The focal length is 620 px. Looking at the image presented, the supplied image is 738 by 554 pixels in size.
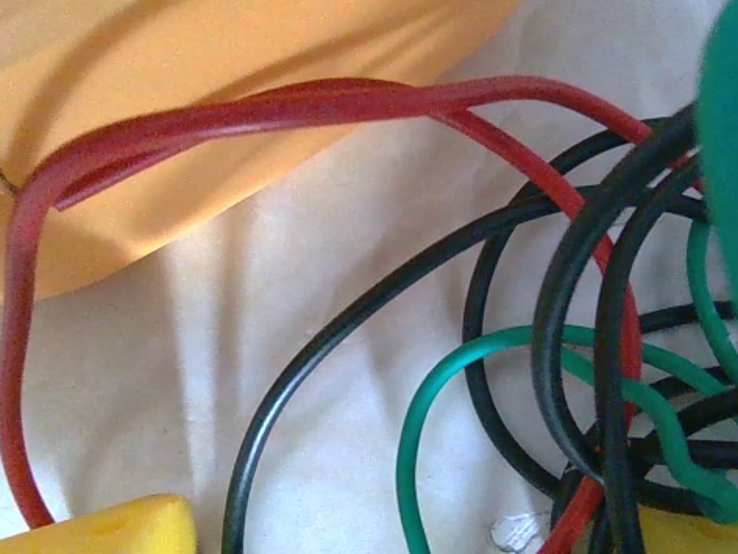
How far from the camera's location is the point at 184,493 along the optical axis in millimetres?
97

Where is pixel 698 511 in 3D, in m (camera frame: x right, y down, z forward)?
(0.042, 0.030, 0.075)

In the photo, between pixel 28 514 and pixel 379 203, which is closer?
pixel 28 514

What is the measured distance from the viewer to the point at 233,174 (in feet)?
0.340

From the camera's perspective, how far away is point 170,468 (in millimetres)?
99

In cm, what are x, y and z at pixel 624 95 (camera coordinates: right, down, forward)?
(4.8, -3.4, 11.4)

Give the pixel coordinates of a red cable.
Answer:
[305,102]

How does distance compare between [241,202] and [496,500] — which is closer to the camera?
[496,500]

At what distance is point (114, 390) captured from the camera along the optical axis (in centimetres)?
10.4

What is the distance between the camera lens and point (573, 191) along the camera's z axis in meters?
0.088

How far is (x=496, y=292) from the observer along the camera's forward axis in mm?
104

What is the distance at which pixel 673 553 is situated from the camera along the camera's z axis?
75 millimetres

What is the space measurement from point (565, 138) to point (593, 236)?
0.191 ft

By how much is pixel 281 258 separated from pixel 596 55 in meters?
0.072

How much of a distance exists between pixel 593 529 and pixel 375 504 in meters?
0.033

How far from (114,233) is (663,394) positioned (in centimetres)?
9.0

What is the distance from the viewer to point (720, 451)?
0.072m

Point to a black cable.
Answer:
[351,317]
